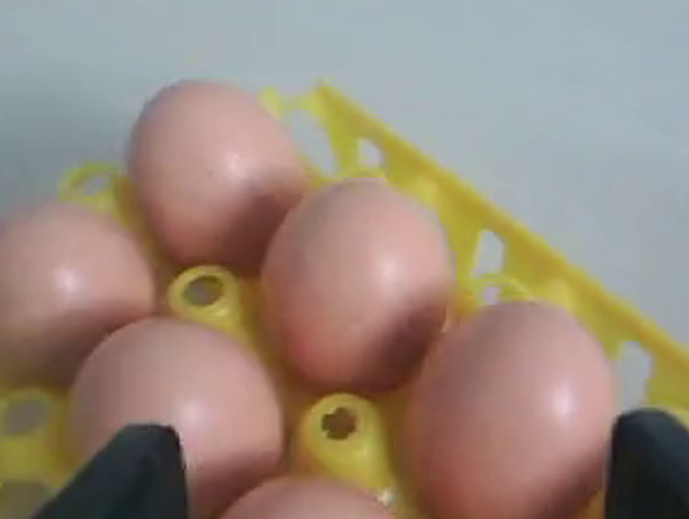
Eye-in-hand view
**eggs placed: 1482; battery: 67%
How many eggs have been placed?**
1482 eggs have been placed.

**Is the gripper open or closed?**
It is open.

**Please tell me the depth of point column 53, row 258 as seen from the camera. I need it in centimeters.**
24.0 cm.

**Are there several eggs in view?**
Yes, several eggs are in view.

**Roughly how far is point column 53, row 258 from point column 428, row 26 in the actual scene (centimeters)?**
18.6 cm.

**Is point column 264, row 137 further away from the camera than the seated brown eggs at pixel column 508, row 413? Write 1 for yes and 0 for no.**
1

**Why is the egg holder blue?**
The egg holder is yellow, not blue.

